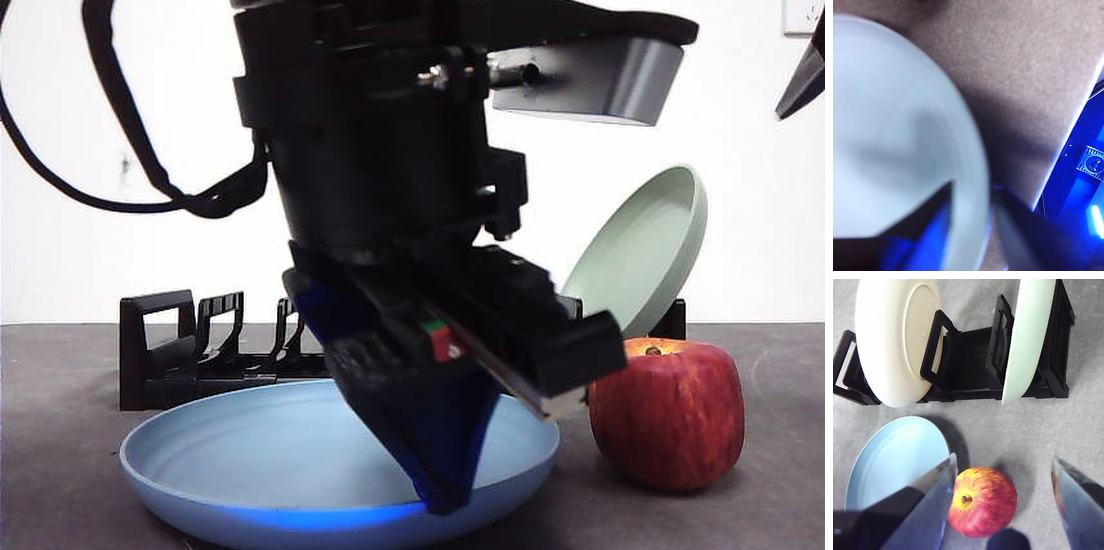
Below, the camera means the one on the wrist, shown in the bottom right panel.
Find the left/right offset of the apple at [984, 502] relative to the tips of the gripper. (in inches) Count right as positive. -0.8
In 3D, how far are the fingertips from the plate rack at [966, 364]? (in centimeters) 28.7
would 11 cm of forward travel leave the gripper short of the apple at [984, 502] No
